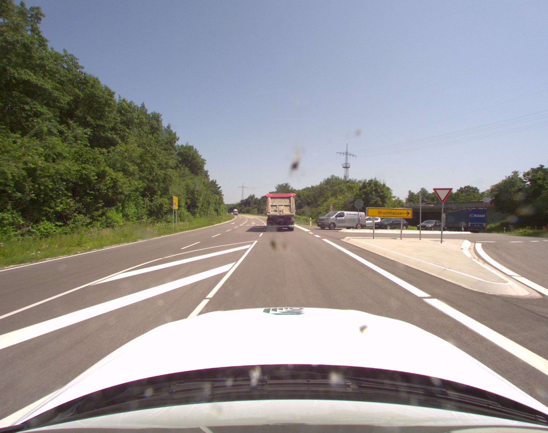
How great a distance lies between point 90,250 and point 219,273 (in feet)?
29.9

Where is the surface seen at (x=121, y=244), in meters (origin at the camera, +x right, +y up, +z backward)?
(-8.83, -1.62, -14.71)

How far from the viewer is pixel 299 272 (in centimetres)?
647

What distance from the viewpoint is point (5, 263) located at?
8.83 m

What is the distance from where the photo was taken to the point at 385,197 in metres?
40.4

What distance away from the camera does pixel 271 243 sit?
13152 millimetres

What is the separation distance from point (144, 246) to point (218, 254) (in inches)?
228

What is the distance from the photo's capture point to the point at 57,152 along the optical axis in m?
14.9

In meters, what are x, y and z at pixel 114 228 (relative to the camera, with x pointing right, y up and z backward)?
(-12.85, -0.91, -20.42)

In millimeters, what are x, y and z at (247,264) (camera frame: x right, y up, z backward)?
(-801, -1466, -7804)

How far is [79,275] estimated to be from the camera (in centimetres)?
676

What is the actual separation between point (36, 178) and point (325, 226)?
69.2ft

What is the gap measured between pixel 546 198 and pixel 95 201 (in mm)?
48912

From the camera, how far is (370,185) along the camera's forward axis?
41.4 m

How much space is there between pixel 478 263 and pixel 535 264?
8.97 ft

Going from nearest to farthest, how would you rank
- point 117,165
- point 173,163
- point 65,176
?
point 65,176 → point 117,165 → point 173,163

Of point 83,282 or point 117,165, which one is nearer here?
point 83,282

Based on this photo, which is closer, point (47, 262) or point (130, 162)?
point (47, 262)

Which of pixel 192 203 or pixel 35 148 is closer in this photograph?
pixel 35 148

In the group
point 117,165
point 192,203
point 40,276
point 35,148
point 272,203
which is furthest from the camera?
point 192,203

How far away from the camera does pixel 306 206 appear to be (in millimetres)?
67420

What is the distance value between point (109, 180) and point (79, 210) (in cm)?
305

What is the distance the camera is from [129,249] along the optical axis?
11899 millimetres
